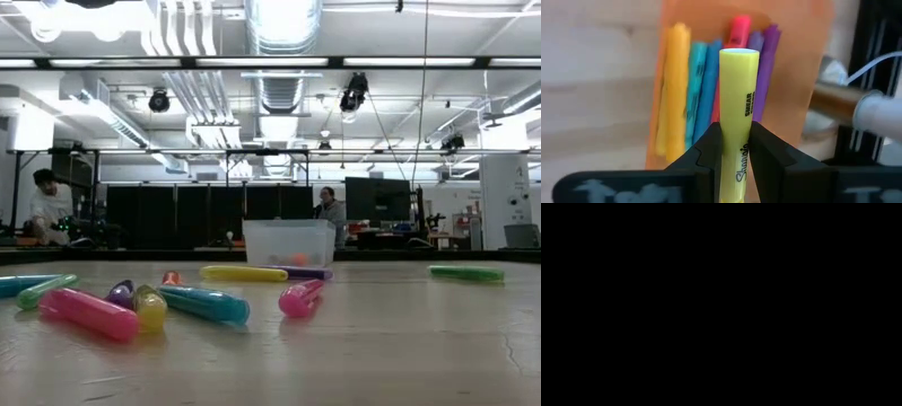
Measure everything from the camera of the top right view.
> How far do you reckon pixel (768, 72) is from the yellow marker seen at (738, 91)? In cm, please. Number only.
11.6
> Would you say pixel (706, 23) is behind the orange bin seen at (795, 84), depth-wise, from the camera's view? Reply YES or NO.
NO
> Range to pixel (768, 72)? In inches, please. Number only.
7.5
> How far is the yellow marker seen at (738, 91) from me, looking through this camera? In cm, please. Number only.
8.4
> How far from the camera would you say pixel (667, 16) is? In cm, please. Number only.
16.4
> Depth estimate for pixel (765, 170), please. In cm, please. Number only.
7.9
